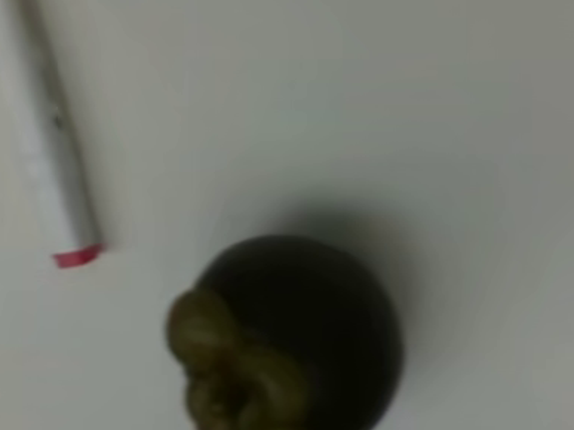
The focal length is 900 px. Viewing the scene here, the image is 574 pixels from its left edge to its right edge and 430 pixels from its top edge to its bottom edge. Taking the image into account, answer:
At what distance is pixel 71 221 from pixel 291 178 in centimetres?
7.3

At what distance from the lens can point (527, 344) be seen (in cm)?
27.7

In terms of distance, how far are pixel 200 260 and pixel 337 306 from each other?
0.218 feet

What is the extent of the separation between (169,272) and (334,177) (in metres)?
0.064

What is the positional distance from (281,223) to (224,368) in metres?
0.062

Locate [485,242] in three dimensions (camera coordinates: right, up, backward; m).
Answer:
(0.059, -0.008, -0.271)

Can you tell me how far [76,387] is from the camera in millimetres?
314

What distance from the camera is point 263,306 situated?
0.240 metres

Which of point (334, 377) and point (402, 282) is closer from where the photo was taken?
point (334, 377)

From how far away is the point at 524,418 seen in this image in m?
0.284

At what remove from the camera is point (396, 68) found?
0.263 metres

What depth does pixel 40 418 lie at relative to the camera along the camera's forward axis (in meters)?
0.322

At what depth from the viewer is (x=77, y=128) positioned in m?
0.287

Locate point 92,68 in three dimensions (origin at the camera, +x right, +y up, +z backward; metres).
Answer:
(-0.061, 0.046, -0.282)

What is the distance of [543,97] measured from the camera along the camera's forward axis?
257 millimetres

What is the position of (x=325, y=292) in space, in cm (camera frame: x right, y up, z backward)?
(1.0, -2.1, -24.3)

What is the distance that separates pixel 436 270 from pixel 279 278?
5.6 cm

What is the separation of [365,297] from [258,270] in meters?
0.030

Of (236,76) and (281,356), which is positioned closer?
(281,356)

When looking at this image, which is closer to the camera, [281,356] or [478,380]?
[281,356]

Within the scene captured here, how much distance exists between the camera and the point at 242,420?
0.231 metres
